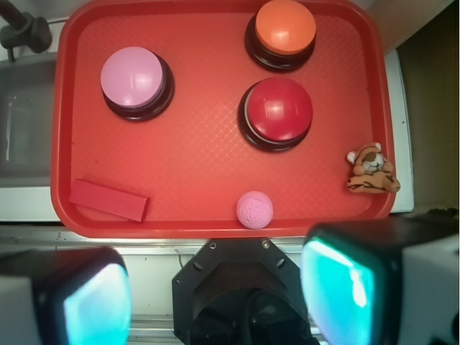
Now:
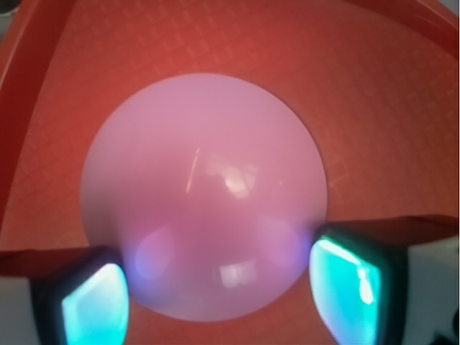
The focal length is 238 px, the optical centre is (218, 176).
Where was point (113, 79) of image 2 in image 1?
[101, 64]
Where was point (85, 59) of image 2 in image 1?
[90, 61]
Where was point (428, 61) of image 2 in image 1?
[205, 21]
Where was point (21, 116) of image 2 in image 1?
[74, 85]
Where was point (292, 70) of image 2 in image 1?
[157, 42]
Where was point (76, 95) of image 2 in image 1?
[91, 73]
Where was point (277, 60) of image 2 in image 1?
[151, 41]
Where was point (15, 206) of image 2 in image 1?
[80, 114]
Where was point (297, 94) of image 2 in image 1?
[161, 49]
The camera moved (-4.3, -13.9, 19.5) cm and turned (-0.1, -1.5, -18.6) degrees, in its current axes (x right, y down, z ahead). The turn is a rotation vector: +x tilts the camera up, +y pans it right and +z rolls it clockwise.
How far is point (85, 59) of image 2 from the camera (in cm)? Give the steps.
Same point in image 1: (90, 61)
Lens distortion: too large to triangulate
Depth by eye: about 9.8 cm
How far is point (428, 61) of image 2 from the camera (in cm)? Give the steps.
Same point in image 1: (205, 21)
Lens distortion: too large to triangulate
Depth by eye: about 10.0 cm
